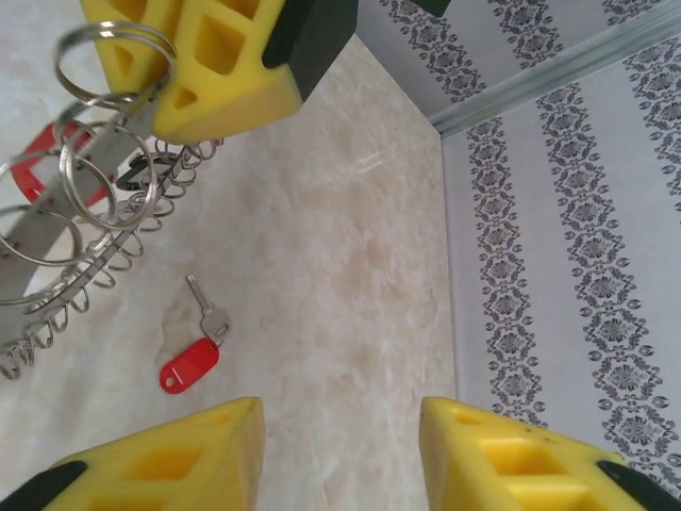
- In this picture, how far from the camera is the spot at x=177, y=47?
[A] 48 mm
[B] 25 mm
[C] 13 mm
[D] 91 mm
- [D]
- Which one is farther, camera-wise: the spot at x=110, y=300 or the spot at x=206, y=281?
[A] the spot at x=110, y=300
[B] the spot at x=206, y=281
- [B]
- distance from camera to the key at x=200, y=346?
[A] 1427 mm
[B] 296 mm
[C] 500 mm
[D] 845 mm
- [B]
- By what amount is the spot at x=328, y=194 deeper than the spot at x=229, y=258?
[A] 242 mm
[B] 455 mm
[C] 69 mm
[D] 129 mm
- [D]
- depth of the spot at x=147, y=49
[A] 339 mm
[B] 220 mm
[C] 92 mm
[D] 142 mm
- [C]
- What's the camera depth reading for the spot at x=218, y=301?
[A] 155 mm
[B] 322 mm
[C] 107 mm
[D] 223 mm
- [B]
